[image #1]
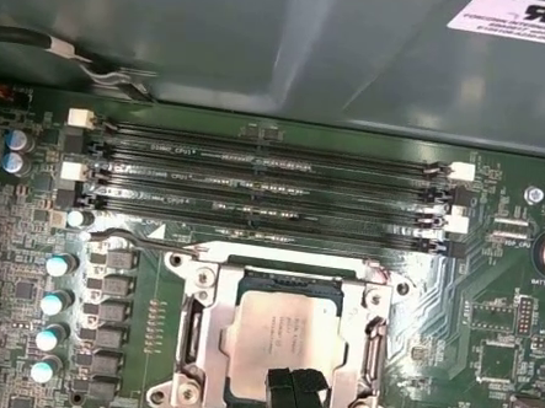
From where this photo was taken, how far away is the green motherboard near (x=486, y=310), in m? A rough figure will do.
0.21

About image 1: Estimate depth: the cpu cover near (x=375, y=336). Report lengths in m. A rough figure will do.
0.20

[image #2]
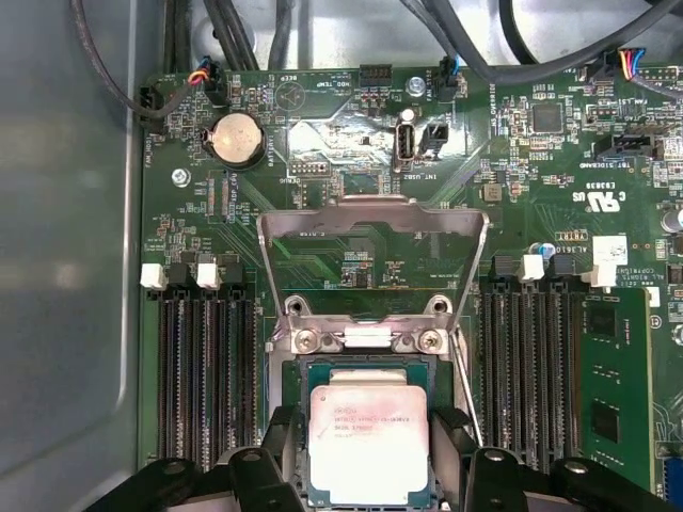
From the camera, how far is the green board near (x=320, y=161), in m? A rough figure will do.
0.17

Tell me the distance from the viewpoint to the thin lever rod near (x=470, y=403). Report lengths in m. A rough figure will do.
0.16

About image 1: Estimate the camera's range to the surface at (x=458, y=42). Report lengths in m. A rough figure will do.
0.11

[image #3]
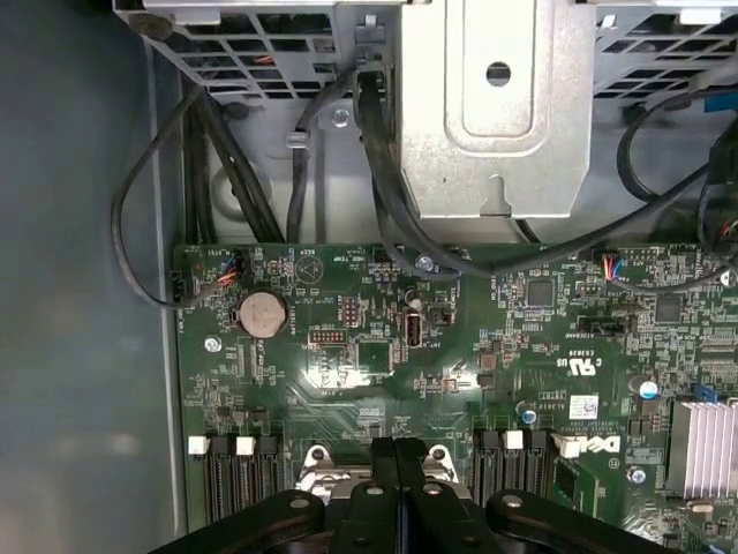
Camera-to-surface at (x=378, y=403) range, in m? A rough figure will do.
0.21

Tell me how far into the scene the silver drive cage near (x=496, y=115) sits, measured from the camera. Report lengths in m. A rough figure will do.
0.11

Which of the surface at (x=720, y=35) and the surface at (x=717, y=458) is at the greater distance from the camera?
surface at (x=717, y=458)

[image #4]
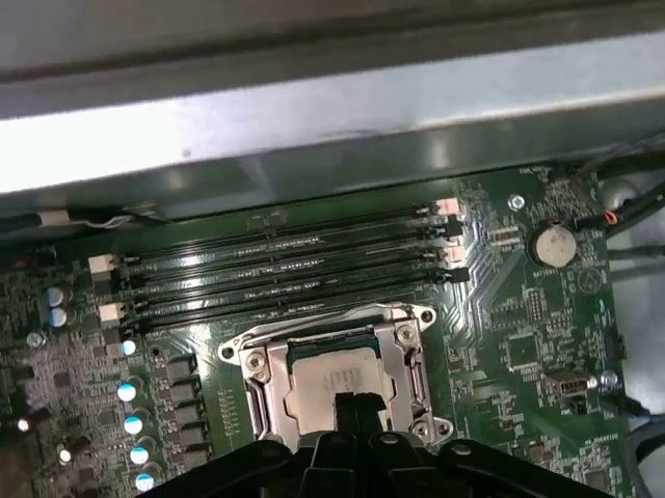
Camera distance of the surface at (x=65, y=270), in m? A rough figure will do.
0.18

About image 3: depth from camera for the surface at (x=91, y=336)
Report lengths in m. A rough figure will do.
0.15

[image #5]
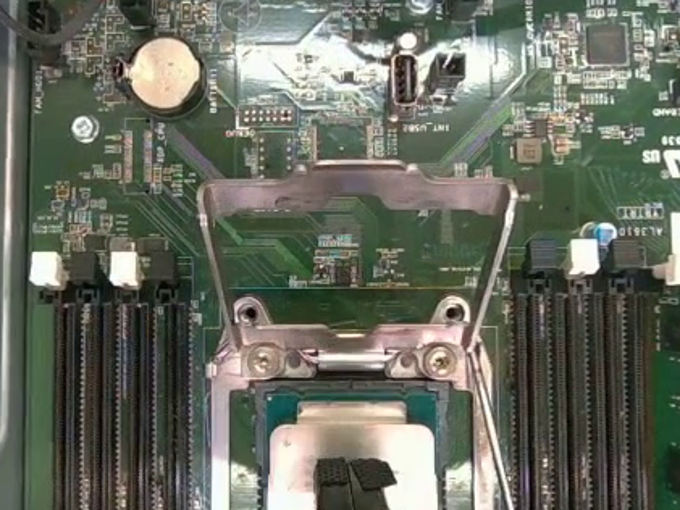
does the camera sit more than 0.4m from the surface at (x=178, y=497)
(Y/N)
N

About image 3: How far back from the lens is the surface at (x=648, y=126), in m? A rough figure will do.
0.21

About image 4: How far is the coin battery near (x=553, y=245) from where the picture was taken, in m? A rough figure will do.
0.19

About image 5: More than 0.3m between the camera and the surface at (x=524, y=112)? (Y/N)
N

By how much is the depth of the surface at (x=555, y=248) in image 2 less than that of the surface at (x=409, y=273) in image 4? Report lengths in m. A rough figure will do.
0.03

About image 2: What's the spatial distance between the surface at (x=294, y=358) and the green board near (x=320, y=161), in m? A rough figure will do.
0.08

